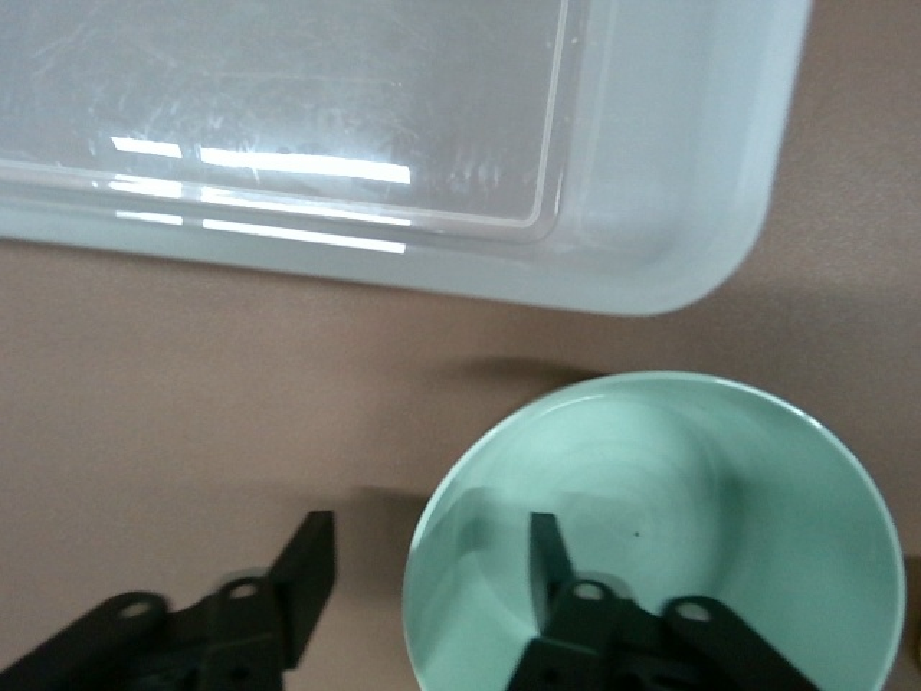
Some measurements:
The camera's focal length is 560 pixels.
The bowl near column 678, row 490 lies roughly 8 cm from the fingertips.
